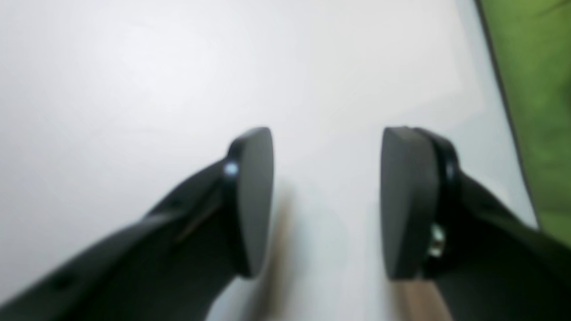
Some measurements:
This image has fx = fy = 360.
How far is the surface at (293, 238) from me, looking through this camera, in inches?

The depth is 5.4 in.

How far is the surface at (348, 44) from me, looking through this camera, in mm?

153 mm from the camera.

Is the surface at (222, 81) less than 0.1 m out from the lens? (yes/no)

No.

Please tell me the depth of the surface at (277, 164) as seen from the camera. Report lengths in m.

About 0.143 m from the camera.

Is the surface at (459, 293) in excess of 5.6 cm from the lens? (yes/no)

Yes.

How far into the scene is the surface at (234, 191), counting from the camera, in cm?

It's 8.4 cm away.

